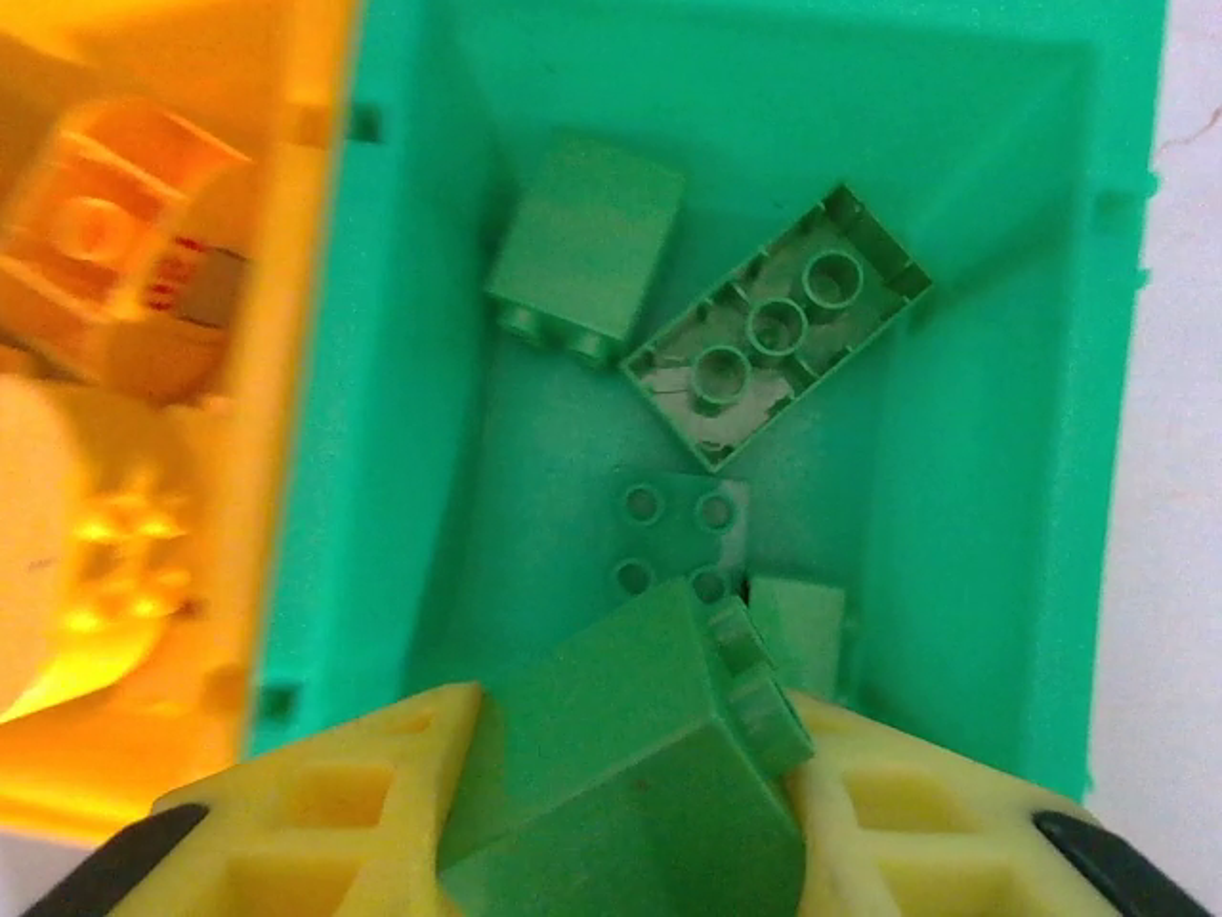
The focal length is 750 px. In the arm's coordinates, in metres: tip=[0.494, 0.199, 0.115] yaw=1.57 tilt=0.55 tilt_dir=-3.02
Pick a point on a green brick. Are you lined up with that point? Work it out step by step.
Green brick: pixel (611, 767)
Where the gripper would land: (618, 726)
Offset right in the picture ≈ 0.002 m
Offset up in the picture ≈ 0.005 m, ignoring height (the point only appears below the landing spot because of the viewpoint)
Picture right, in the arm's axes = (cos(yaw), sin(yaw)) = (cos(1.57), sin(1.57)) = (0.001, 1.000)
Picture up, in the arm's axes = (-sin(yaw), cos(yaw)) = (-1.000, 0.001)
Move = offset right · picture right + offset up · picture up = 0.002 · (0.001, 1.000) + 0.005 · (-1.000, 0.001) = (-0.005, 0.002) m
New position = tip + move = (0.494, 0.199) + (-0.005, 0.002) = (0.489, 0.201) m
Length of the move = √((-0.005)² + 0.002²) = 0.005 m
Lined up (within 0.02 m)? 0.005 < 0.02, so yes
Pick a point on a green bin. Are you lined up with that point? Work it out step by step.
Green bin: pixel (955, 480)
Where the gripper would land: (618, 726)
Offset right in the picture ≈ 0.060 m
Offset up in the picture ≈ 0.034 m
Picture right, in the arm's axes = (cos(yaw), sin(yaw)) = (cos(1.57), sin(1.57)) = (0.001, 1.000)
Picture up, in the arm's axes = (-sin(yaw), cos(yaw)) = (-1.000, 0.001)
Move = offset right · picture right + offset up · picture up = 0.060 · (0.001, 1.000) + 0.034 · (-1.000, 0.001) = (-0.034, 0.060) m
New position = tip + move = (0.494, 0.199) + (-0.034, 0.060) = (0.460, 0.259) m
Length of the move = √((-0.034)² + 0.060²) = 0.069 m
Lined up (within 0.02 m)? 0.069 ≥ 0.02, so no
